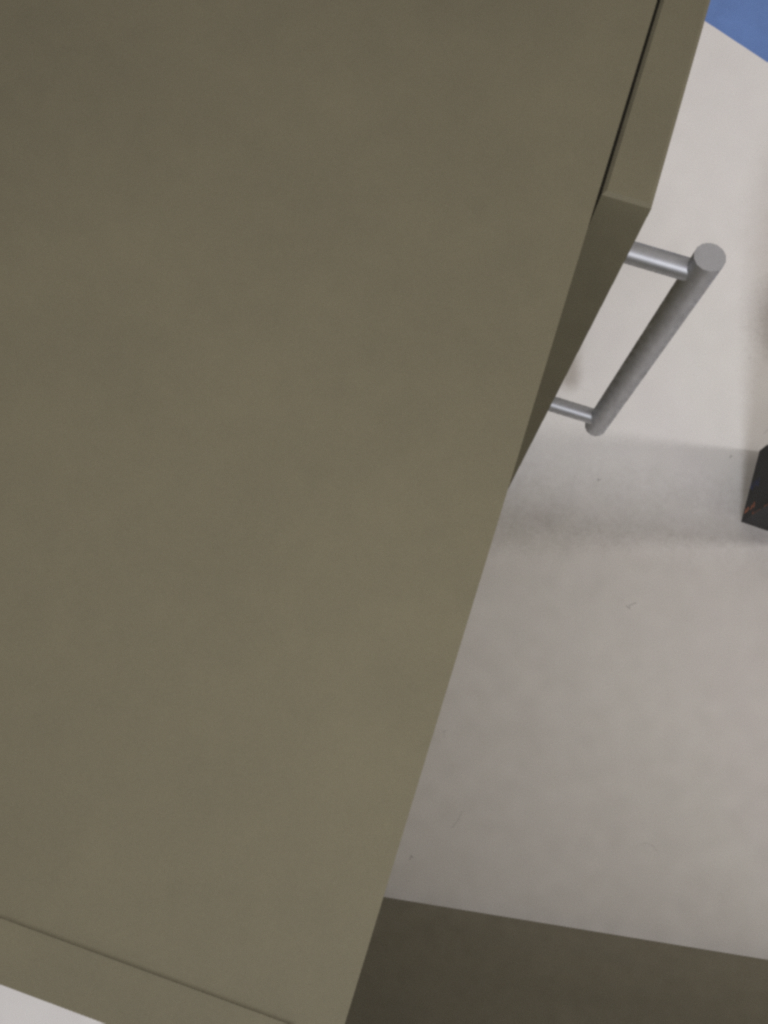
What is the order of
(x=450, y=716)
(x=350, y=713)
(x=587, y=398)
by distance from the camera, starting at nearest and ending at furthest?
(x=350, y=713) → (x=450, y=716) → (x=587, y=398)

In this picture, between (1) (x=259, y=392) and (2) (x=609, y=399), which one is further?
(2) (x=609, y=399)

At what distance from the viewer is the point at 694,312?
525 millimetres

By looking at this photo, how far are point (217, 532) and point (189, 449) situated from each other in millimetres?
23

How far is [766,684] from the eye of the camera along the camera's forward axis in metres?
0.466

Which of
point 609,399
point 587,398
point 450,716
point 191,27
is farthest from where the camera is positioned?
point 587,398

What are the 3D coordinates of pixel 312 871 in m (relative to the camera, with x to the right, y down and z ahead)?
(-0.016, 0.079, 0.193)

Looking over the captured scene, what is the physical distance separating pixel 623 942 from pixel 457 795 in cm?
10.0

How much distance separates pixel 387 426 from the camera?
22.1cm

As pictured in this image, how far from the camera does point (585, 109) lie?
9.75 inches

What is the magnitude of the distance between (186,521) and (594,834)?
12.61 inches

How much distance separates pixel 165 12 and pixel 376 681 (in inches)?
7.86

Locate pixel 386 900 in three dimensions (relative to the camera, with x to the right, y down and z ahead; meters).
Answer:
(0.001, 0.186, 0.423)

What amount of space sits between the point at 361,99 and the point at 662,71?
8.6cm

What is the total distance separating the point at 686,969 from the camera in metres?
0.366

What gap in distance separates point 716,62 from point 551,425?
28.0 cm

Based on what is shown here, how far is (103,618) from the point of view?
8.15 inches

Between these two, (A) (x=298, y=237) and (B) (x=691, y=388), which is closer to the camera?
(A) (x=298, y=237)

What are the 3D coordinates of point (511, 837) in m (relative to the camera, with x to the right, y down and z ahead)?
(0.064, 0.164, 0.444)

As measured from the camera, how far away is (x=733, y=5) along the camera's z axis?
4.815 feet

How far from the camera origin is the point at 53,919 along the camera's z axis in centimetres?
18.9

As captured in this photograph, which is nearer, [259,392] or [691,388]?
[259,392]

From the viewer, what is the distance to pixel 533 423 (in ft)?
1.301
